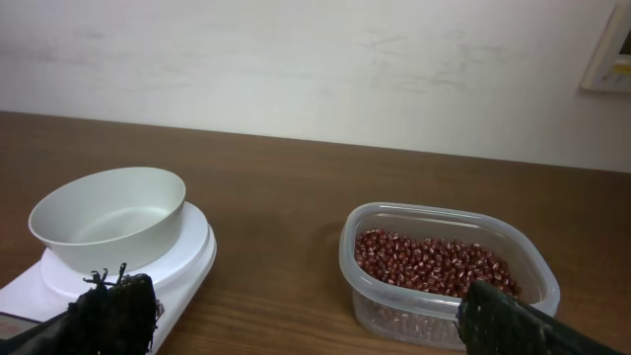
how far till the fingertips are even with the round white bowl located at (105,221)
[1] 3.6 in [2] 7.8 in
2
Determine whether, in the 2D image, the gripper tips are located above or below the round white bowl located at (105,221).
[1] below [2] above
1
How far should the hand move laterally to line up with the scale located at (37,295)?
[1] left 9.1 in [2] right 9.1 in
1
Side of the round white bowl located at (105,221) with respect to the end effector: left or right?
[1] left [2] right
1
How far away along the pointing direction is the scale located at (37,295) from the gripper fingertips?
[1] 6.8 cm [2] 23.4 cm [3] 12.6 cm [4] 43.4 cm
3
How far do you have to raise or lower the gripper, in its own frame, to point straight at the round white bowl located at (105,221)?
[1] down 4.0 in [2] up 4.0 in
1
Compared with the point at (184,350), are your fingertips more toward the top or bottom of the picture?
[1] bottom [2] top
2
